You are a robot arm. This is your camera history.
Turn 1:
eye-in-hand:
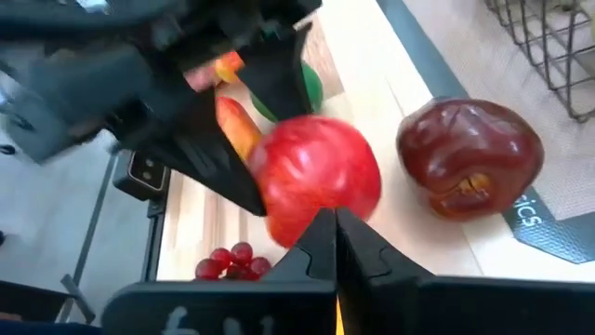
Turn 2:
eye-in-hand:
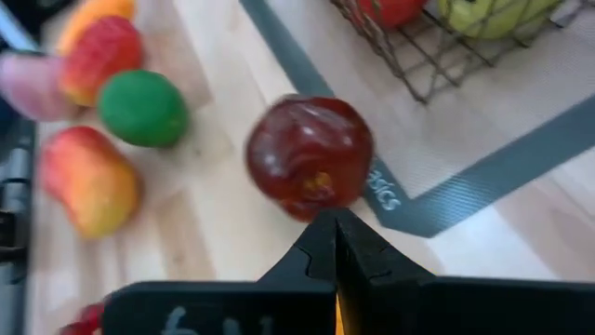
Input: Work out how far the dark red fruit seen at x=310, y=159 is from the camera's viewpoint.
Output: 15.8 cm
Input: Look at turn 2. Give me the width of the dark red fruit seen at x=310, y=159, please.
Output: 7.2 cm
